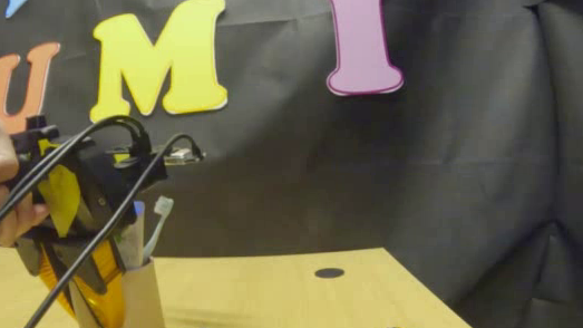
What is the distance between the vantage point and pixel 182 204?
29.39 inches

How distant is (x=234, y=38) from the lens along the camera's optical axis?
739 millimetres

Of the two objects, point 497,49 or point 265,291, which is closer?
point 265,291

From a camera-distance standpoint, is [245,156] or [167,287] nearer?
[167,287]

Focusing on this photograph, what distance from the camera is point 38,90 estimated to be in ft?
2.648

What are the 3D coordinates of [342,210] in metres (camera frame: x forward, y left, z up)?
(0.728, -0.106, -0.109)

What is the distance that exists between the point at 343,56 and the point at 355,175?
277mm

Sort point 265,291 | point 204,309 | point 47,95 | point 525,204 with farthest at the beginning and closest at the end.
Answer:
point 47,95
point 525,204
point 265,291
point 204,309

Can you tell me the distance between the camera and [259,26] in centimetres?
72.8

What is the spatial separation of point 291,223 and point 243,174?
15.4cm

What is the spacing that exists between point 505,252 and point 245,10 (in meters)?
0.841

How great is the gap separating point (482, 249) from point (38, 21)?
143.2 centimetres

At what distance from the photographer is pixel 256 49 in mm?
727

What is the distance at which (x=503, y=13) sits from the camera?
2.090ft

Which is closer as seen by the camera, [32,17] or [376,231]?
[376,231]

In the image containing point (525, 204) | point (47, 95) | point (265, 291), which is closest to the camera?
point (265, 291)

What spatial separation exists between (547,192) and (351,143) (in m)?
0.452

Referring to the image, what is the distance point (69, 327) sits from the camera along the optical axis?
0.379 m

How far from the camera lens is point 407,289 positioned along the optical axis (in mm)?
489

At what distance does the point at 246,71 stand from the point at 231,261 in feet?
1.485

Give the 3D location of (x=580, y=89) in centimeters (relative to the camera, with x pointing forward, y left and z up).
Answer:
(51.6, -56.5, 17.4)

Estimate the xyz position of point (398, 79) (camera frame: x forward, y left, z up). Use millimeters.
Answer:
(676, -213, 193)

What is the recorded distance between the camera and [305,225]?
740 millimetres
